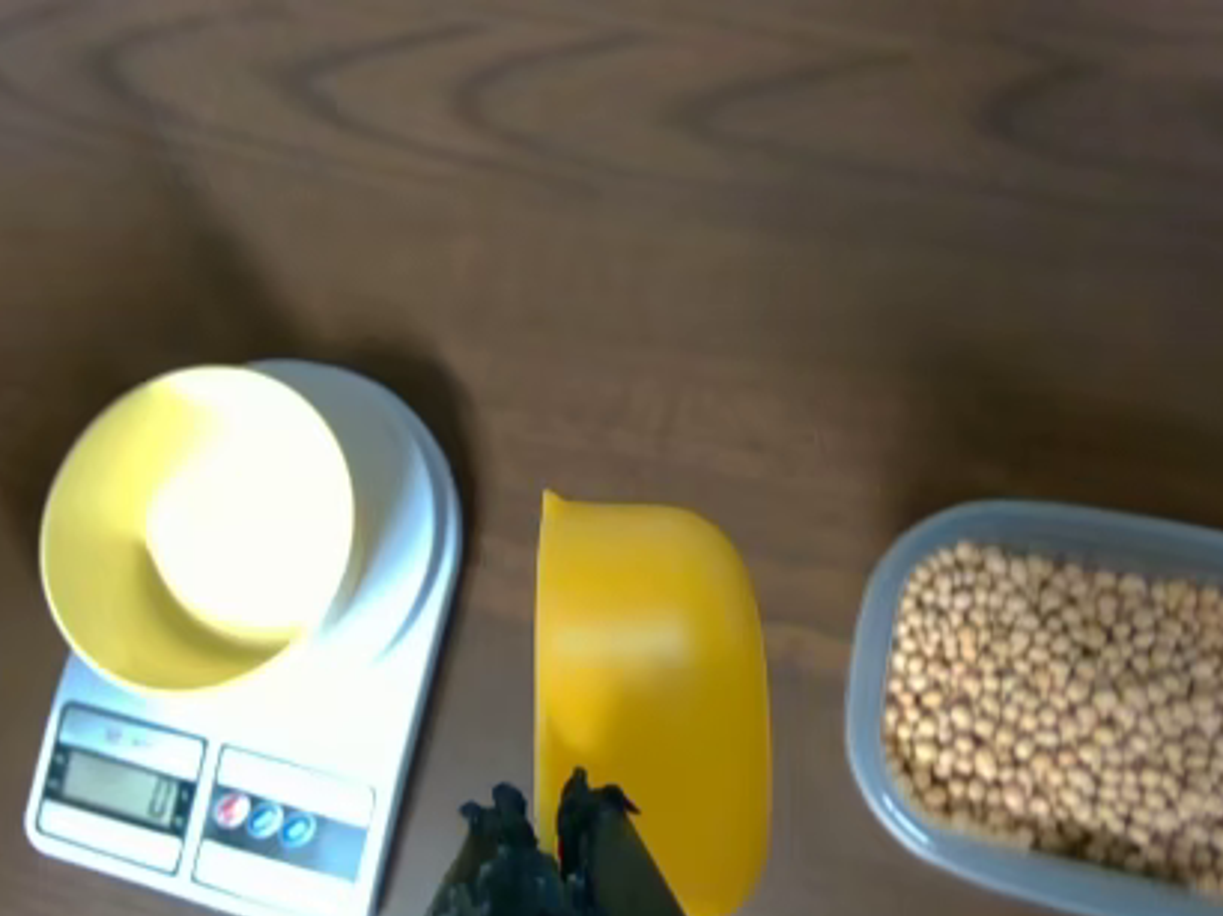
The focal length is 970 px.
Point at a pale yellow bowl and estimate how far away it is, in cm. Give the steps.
Position in the image: (201, 511)
Edge pixels: (129, 395), (264, 665)
Span in pixels = √((264 - 129)² + (665 - 395)²) = 302 px
Real span ≈ 11.3 cm
Depth = focal length · real span / span in pixels = 970 · 11.3 / 302 = 36.3 cm
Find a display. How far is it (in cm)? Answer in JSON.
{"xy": [105, 786], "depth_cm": 39.3}
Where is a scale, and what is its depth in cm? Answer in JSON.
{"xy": [219, 795], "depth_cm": 38.2}
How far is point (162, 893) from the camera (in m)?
0.40
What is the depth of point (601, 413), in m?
0.41
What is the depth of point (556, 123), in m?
0.45
